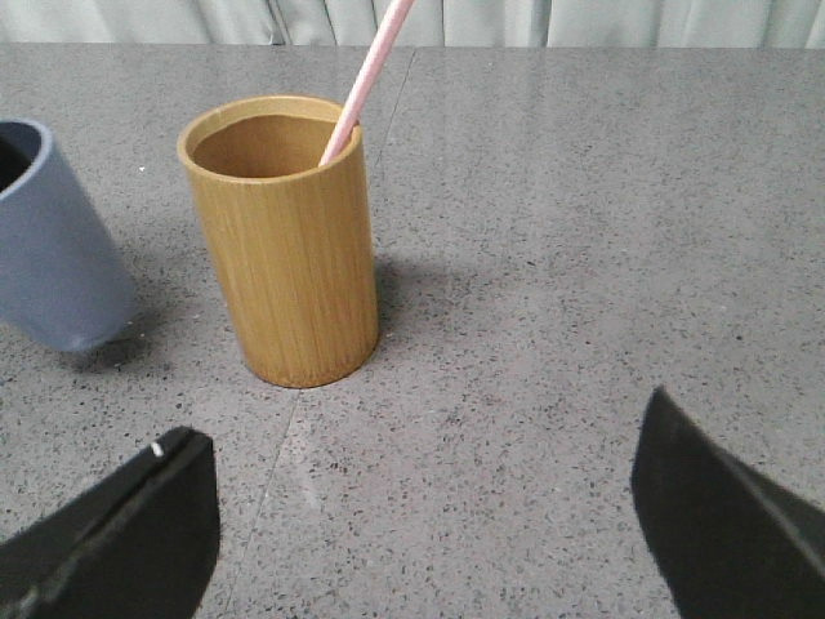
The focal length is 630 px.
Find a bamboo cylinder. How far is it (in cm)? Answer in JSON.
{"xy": [285, 219], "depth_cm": 27.2}
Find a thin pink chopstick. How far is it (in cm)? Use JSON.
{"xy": [356, 97], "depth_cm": 28.5}
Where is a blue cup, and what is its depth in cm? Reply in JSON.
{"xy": [67, 286], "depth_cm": 32.1}
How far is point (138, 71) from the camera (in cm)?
67.4
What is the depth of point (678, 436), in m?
0.10
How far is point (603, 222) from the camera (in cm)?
44.3
